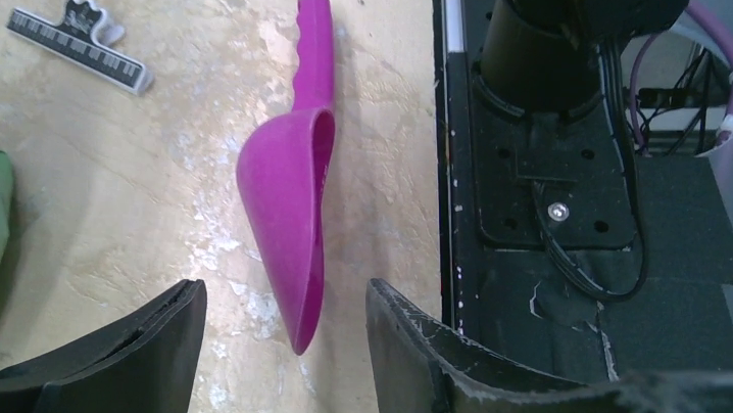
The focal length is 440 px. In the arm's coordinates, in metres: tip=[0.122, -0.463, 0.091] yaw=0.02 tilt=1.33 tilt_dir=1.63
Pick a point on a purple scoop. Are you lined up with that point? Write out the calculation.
Purple scoop: at (283, 159)
Spot straight below the gripper: (295, 307)
Offset right in the picture ≈ -0.005 m
Offset up in the picture ≈ 0.063 m
Picture right, in the arm's axes = (cos(yaw), sin(yaw)) = (cos(0.02), sin(0.02)) = (1.000, 0.020)
Picture up, in the arm's axes = (-sin(yaw), cos(yaw)) = (-0.020, 1.000)
Move = offset right × picture right + offset up × picture up = -0.005 × (1.000, 0.020) + 0.063 × (-0.020, 1.000) = (-0.006, 0.063) m
New position = tip + move = (0.122, -0.463) + (-0.006, 0.063) = (0.116, -0.400) m
Distance to move = √((-0.006)² + 0.063²) = 0.063 m
Lined up (within 0.02 m)? 0.063 ≥ 0.02, so no
